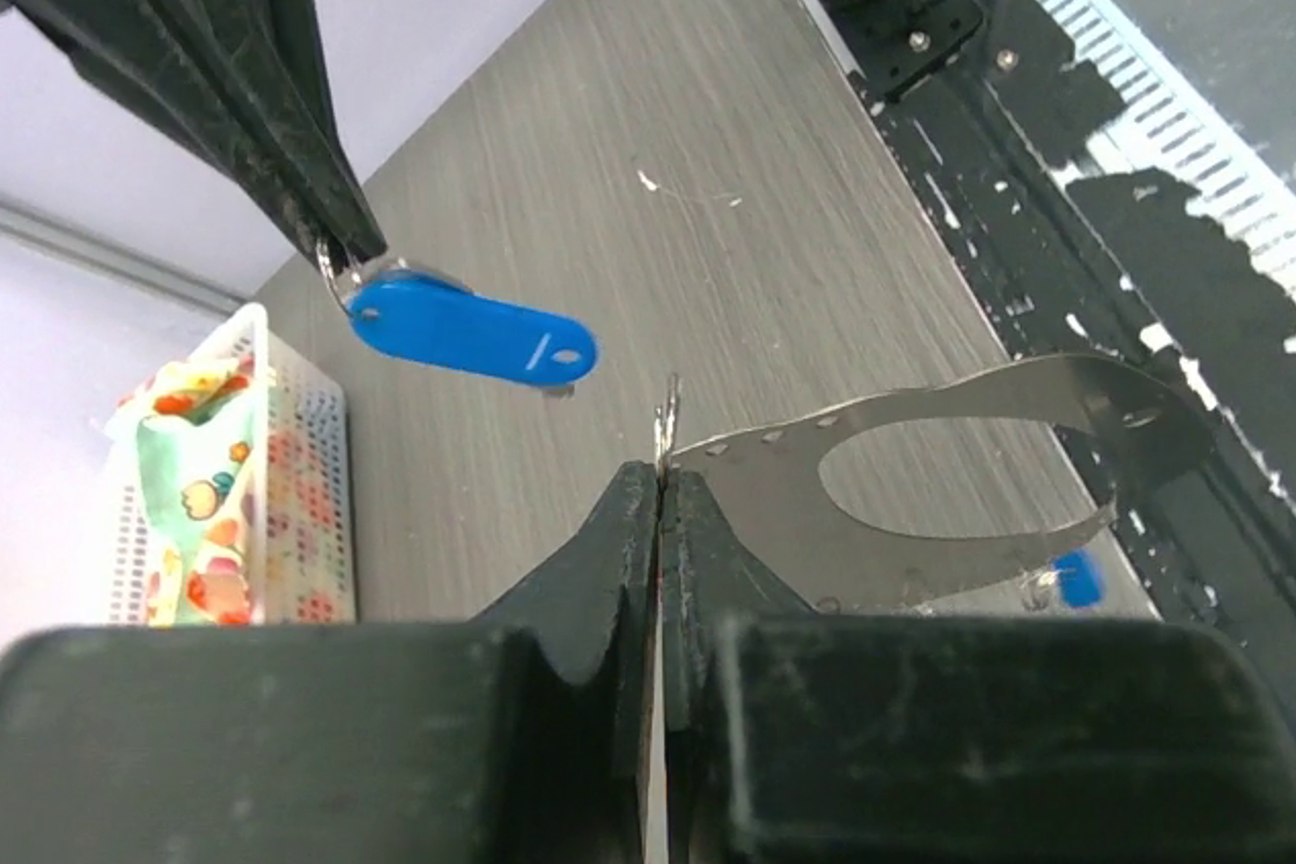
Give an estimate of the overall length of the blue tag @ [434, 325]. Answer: approximately 4.8 centimeters
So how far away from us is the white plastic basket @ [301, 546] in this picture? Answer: approximately 63.9 centimeters
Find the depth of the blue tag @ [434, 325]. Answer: approximately 17.1 centimeters
